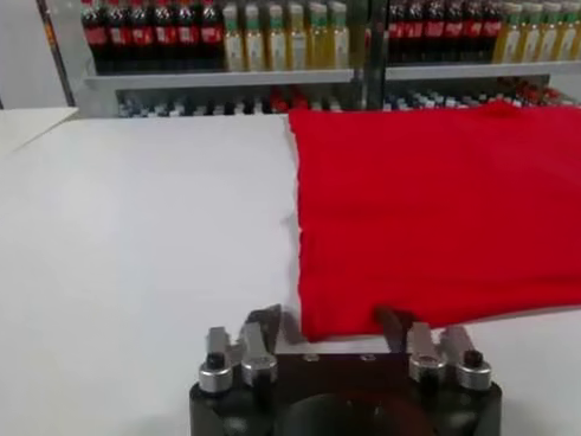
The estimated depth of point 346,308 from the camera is 235 mm.
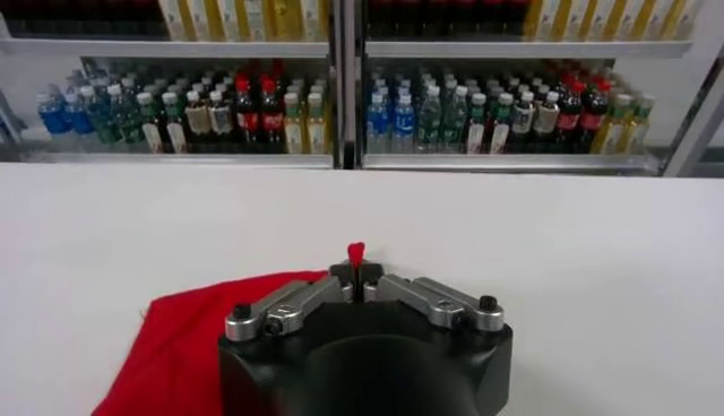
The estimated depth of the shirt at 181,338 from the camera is 183 mm.
